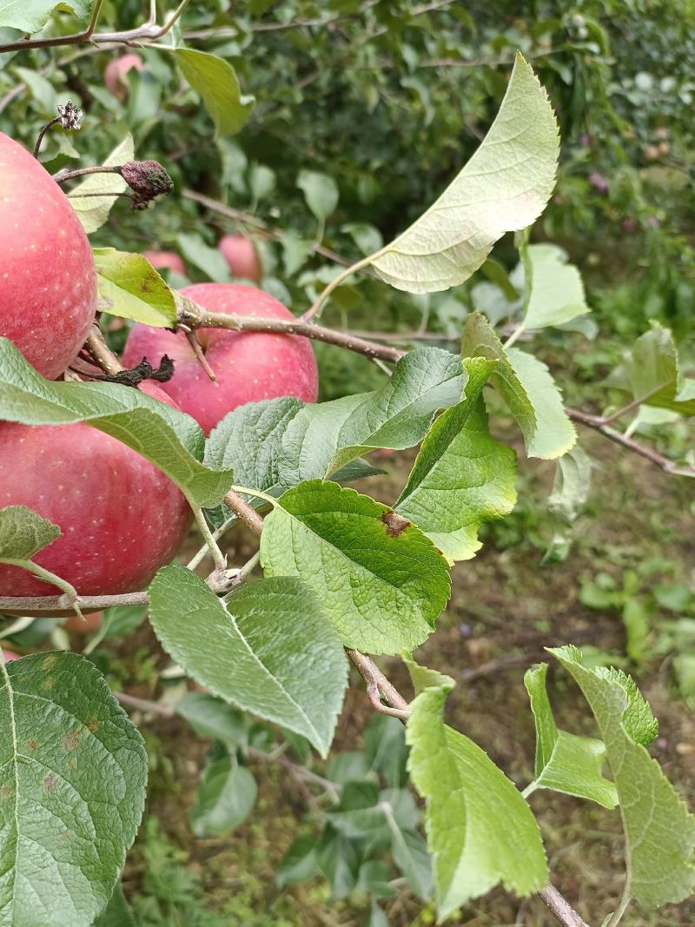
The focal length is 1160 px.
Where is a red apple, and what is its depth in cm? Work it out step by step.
Pixel: (228, 356)
Edges: (125, 347), (314, 361)
Size in pixels = √((314 - 125)² + (361 - 347)²) = 190 px
True size ≈ 7.7 cm
Depth = focal length × true size / size in pixels = 1160 × 7.7 / 190 = 47.0 cm
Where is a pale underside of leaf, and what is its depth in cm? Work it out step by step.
Pixel: (483, 195)
Edges: (408, 290), (550, 102)
Size in pixels = √((550 - 408)² + (290 - 102)²) = 236 px
True size ≈ 9.1 cm
Depth = focal length × true size / size in pixels = 1160 × 9.1 / 236 = 44.7 cm
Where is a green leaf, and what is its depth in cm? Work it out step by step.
Pixel: (469, 811)
Edges: (410, 661), (519, 895)
Size in pixels = √((519 - 410)² + (895 - 661)²) = 258 px
True size ≈ 6.8 cm
Depth = focal length × true size / size in pixels = 1160 × 6.8 / 258 = 30.6 cm
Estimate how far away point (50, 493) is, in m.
0.373
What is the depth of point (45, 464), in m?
0.372
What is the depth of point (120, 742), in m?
0.361
